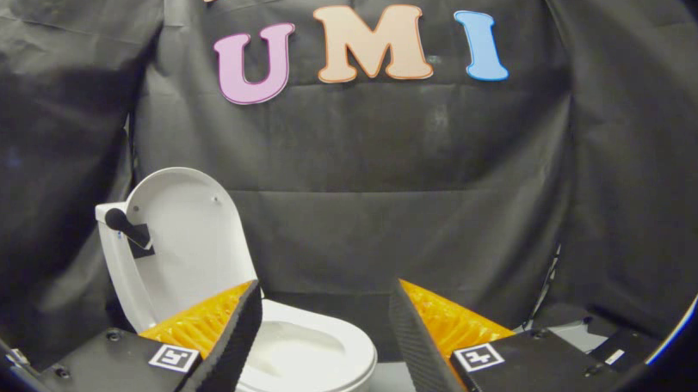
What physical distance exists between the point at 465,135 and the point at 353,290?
0.67 metres

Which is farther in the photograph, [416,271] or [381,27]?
[416,271]

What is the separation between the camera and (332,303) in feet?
2.96

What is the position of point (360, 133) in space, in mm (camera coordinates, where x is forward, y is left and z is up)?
(811, -34, 210)

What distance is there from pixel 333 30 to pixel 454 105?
45.2cm

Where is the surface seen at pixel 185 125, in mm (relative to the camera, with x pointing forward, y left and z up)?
(855, 581, 279)

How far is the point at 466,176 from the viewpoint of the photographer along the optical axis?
2.686 feet

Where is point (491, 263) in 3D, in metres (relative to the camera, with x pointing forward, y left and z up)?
(0.834, -0.477, -0.265)

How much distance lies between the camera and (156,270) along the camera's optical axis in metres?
0.47

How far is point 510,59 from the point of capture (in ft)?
2.33

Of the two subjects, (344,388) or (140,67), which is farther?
(140,67)

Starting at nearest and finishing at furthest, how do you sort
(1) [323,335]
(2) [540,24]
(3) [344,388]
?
(3) [344,388] → (1) [323,335] → (2) [540,24]

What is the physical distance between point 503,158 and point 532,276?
0.51 metres

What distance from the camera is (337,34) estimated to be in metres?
0.72

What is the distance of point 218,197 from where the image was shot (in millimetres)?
658

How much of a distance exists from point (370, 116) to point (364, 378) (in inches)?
29.31

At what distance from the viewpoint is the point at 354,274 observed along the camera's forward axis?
0.89 m

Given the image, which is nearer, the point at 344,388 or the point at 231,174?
the point at 344,388

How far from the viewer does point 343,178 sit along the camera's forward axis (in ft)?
2.80

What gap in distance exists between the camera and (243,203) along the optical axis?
895 millimetres

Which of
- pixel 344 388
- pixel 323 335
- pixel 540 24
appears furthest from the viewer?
pixel 540 24

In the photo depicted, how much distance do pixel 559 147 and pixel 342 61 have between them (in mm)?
800

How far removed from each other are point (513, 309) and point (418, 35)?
1.15 metres
